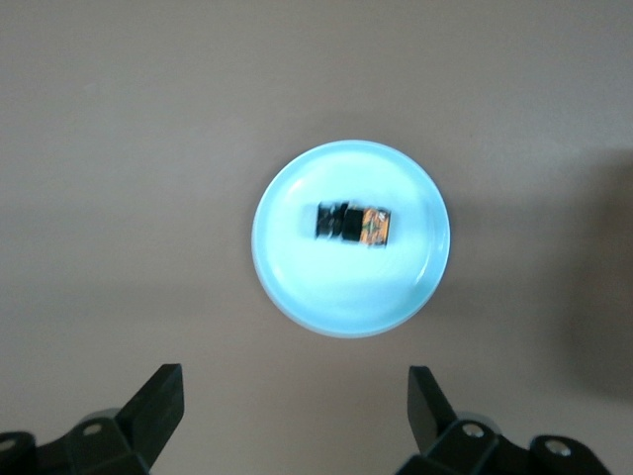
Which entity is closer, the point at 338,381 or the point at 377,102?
the point at 377,102

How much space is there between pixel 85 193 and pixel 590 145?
0.496 m

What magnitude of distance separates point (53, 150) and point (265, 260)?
0.236 meters

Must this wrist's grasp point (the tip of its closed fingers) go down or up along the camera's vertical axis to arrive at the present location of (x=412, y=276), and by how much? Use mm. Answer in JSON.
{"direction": "up", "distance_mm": 28}

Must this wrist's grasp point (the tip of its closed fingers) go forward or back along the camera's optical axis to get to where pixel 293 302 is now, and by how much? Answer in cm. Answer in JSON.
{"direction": "forward", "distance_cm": 21.7}

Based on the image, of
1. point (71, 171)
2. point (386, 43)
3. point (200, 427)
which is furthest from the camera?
point (200, 427)

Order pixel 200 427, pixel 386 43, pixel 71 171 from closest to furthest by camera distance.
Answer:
pixel 386 43
pixel 71 171
pixel 200 427

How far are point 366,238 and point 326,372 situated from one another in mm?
155

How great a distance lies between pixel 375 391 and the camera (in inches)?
15.97

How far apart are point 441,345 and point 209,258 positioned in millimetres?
255

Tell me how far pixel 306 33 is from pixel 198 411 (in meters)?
0.400

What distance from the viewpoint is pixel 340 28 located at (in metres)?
0.352

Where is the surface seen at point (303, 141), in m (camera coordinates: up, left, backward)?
(0.097, 0.016, -0.368)

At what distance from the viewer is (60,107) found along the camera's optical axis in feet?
1.210

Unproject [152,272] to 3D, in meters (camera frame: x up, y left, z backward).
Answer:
(-0.032, 0.171, -0.392)

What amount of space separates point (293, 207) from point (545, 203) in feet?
0.807

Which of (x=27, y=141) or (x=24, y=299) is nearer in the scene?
(x=27, y=141)

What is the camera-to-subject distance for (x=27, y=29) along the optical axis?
35.9cm

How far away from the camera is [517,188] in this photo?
37.0cm

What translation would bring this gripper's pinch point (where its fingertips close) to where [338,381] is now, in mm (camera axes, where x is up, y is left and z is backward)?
(-86, -31, -241)

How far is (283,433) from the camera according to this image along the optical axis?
0.416 m

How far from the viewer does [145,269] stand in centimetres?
39.1

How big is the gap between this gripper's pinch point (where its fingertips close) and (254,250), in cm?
21.7

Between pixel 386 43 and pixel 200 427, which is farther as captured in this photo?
pixel 200 427

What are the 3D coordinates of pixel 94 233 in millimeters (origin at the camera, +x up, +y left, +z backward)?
(9, 229, -387)

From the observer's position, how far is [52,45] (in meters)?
0.360

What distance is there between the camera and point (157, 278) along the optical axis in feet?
1.288
